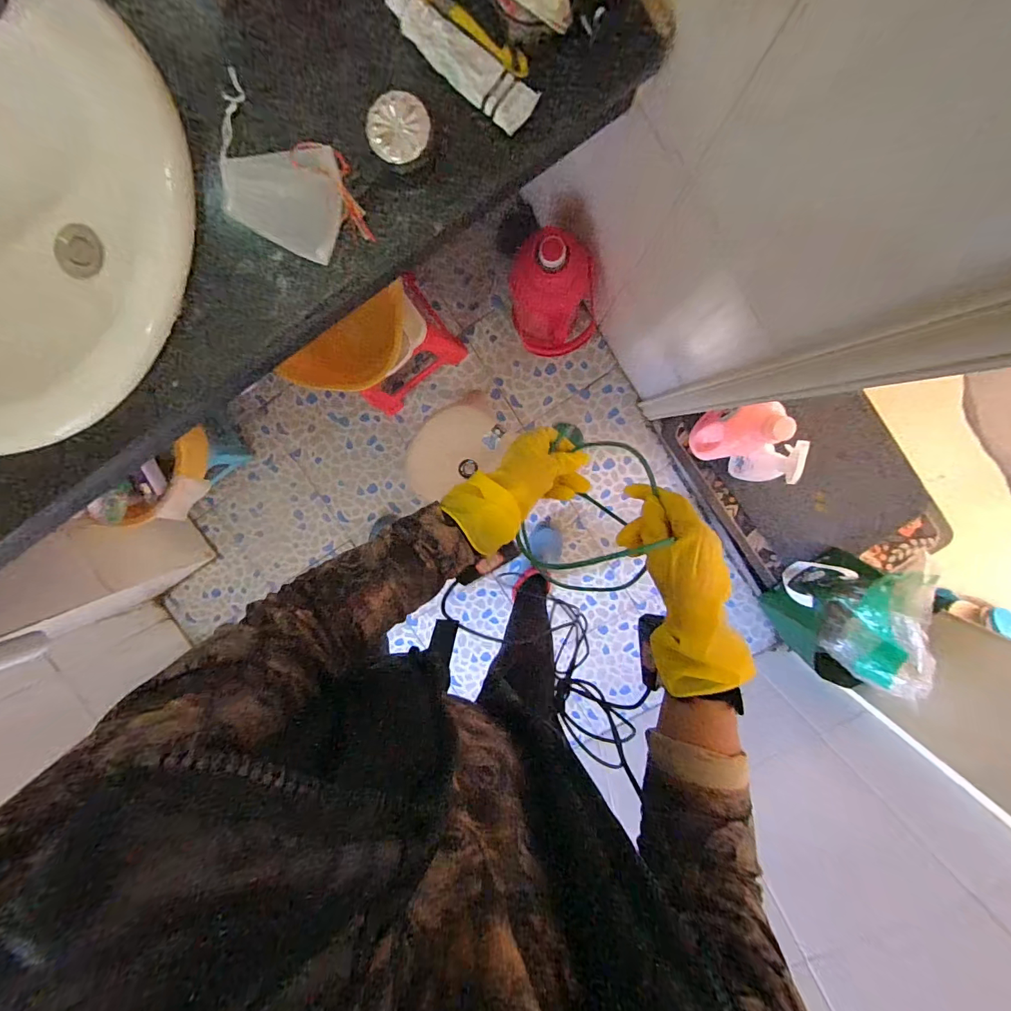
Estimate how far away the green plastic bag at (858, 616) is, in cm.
95.3
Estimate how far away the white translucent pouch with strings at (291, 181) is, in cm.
41.0
